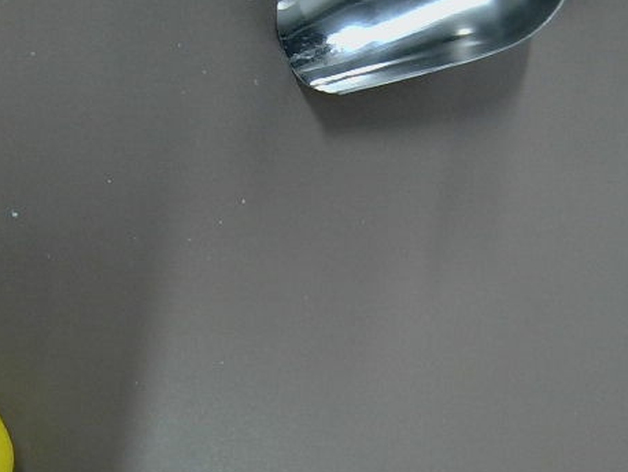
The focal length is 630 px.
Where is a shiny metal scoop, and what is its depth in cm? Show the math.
Pixel: (365, 21)
Endpoints: (277, 23), (545, 23)
Span in the image = 545 - 277 = 268 px
Real span ≈ 13.0 cm
Distance from the camera = focal length × real span / span in the image = 630 × 13.0 / 268 = 30.6 cm
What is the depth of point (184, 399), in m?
0.337
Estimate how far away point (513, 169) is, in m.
0.342
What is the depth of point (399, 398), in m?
0.344
